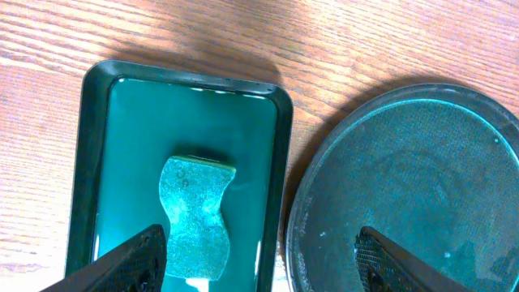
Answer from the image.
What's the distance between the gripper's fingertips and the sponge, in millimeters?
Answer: About 166 millimetres
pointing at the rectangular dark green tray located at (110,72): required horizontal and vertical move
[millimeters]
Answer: Left 140 millimetres; up 27 millimetres
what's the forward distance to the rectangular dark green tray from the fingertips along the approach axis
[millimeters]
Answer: About 178 millimetres
